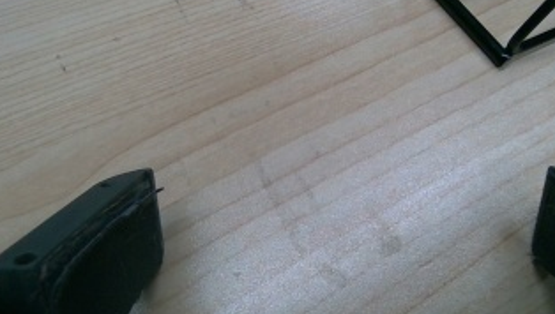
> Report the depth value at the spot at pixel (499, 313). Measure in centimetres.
Around 8.6 cm.
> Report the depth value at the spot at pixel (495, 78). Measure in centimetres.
Around 11.7 cm.
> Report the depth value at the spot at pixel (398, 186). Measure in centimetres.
Around 10.4 cm.
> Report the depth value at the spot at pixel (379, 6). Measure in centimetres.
Around 13.4 cm.
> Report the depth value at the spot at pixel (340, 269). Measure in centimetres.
Around 9.5 cm.
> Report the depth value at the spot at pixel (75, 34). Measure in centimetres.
Around 13.9 cm.
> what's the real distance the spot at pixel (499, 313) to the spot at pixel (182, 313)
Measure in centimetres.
Around 7.6 cm.
